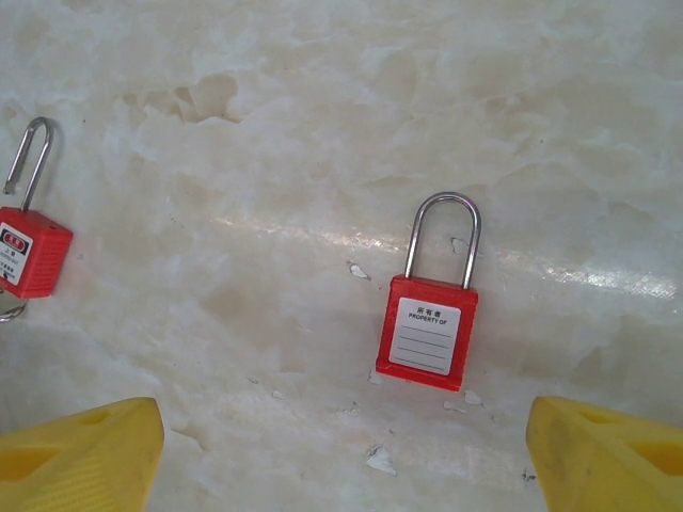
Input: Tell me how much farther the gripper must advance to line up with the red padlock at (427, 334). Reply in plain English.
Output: 8.4 cm in the pointing direction.
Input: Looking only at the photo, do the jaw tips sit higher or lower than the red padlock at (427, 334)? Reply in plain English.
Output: The jaw tips are lower in the photo.
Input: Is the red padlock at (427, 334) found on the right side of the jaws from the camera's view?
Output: Yes.
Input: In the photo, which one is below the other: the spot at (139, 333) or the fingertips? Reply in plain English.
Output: In the photo, the fingertips are below the spot at (139, 333).
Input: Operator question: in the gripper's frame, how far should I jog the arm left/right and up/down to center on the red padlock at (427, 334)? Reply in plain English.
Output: It's 3.7 cm to the right and 3.7 cm down in the gripper's frame.
